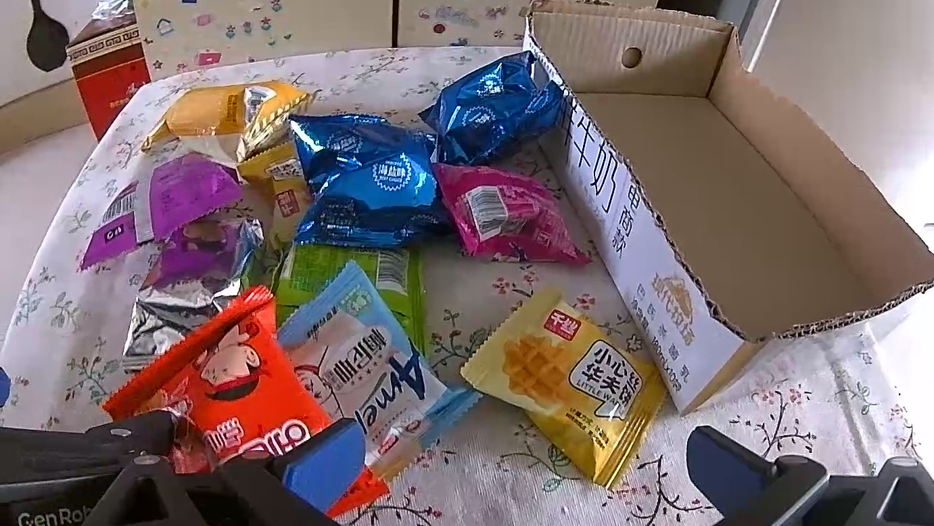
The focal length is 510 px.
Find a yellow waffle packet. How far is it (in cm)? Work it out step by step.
Position in the image: (550, 361)
Opposite edges: (500, 326), (641, 437)
Size in pixels = sqrt((641 - 500)**2 + (437 - 326)**2) = 179 px
Real size ~ 8.2 cm
Distance = focal length * real size / size in pixels = 510 * 8.2 / 179 = 23.4 cm
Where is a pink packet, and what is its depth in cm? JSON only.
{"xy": [505, 214], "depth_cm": 24.5}
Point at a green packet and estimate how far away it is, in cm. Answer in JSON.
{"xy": [310, 267], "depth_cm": 23.5}
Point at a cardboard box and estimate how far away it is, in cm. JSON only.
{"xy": [730, 224], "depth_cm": 32.0}
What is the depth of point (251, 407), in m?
0.163
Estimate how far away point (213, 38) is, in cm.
36.2
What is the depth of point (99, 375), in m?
0.190
